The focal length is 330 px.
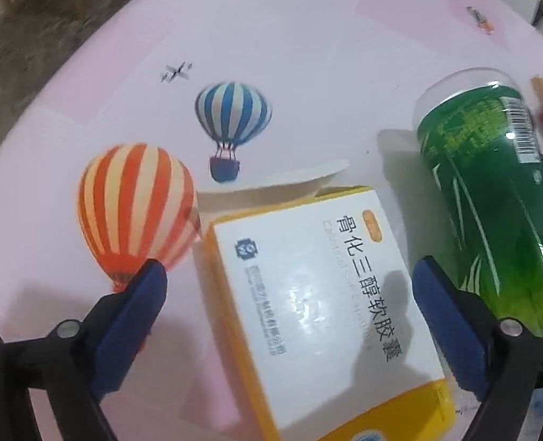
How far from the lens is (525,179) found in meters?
0.113

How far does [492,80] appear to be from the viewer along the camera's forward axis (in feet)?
0.402

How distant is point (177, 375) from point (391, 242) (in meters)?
0.104

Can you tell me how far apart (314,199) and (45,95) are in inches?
6.43

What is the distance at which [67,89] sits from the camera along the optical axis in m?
0.152

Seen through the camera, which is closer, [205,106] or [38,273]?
[38,273]

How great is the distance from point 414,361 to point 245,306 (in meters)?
0.068

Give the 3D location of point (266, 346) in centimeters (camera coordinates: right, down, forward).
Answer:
(-0.2, 4.3, 10.5)

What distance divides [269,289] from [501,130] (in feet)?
0.398

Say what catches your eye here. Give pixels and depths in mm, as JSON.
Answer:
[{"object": "pink table", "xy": [118, 59], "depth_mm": 165}, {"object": "green plastic bottle", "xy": [496, 208], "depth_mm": 118}, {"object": "yellow-and-white medicine box", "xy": [327, 315], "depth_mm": 112}]

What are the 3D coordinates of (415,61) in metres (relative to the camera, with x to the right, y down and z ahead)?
(0.112, -0.121, 0.216)

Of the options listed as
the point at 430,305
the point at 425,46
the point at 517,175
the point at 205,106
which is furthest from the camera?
the point at 425,46

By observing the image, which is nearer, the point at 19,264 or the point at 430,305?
the point at 430,305

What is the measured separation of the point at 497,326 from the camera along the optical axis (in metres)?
0.067

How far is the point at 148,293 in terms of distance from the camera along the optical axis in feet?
0.327

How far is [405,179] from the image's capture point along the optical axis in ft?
0.576

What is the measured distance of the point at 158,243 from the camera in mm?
139

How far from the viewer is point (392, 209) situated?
167 millimetres
